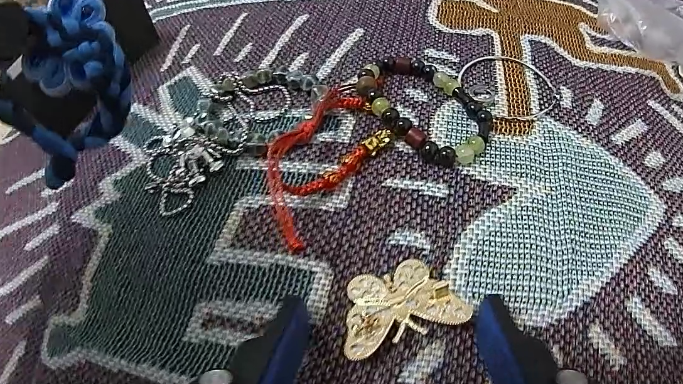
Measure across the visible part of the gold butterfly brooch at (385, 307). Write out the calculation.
Real span ~ 3.5 cm
Endpoints: (346, 322), (448, 285)
Span in pixels = sqrt((448 - 346)**2 + (322 - 285)**2) = 109 px
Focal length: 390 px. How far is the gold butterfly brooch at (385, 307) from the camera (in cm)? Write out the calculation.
Depth = focal length * real span / span in pixels = 390 * 3.5 / 109 = 12.5 cm
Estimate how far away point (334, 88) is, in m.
0.175
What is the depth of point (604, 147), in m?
0.161
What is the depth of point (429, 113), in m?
0.176
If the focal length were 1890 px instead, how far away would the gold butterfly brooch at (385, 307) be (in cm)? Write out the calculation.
Depth = focal length * real span / span in pixels = 1890 * 3.5 / 109 = 60.7 cm
